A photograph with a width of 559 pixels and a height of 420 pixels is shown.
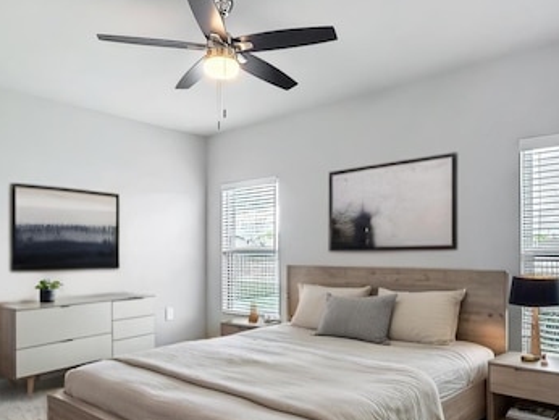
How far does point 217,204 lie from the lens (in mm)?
5734

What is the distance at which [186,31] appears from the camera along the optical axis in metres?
3.16

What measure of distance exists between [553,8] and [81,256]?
14.1 ft

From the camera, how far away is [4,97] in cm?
418

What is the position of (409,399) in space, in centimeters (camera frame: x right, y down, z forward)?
(66, 97, 235)

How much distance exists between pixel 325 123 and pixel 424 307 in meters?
2.07

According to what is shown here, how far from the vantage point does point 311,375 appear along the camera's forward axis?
258cm

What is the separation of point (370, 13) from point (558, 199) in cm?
183

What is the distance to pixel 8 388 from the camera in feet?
13.2

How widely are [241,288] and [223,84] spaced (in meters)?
2.35

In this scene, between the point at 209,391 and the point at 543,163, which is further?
the point at 543,163

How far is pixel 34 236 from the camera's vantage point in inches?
170

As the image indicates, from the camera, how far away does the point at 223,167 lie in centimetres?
569

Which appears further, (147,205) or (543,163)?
(147,205)

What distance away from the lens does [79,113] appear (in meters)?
4.71

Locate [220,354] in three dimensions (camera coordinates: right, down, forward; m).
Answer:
(-0.39, 0.95, 3.00)

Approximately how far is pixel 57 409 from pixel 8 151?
8.09ft

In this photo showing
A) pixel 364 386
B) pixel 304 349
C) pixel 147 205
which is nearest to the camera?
pixel 364 386

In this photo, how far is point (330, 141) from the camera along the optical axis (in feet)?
15.4

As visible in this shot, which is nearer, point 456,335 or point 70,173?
point 456,335

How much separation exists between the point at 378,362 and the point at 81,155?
352 cm

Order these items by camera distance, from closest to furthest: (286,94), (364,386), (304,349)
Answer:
1. (364,386)
2. (304,349)
3. (286,94)

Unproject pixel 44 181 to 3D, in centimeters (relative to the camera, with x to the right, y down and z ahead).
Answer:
(-221, -25, 441)
